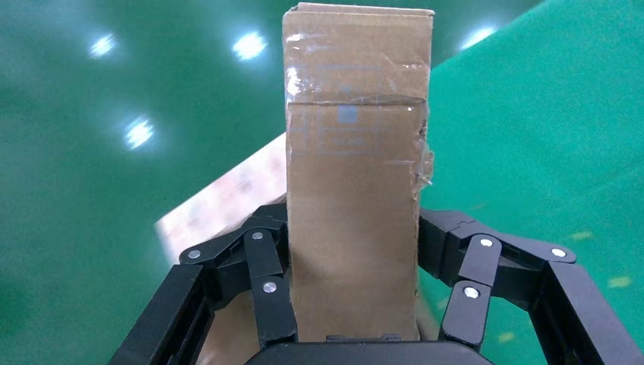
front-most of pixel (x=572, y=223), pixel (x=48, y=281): Pixel (x=572, y=223).
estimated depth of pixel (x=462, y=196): 56.1 cm.
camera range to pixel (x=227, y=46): 69.7 cm.
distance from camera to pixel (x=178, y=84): 71.1 cm.
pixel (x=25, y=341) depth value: 71.3 cm.
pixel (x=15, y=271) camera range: 74.1 cm.
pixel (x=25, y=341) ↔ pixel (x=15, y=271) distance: 15.6 cm.
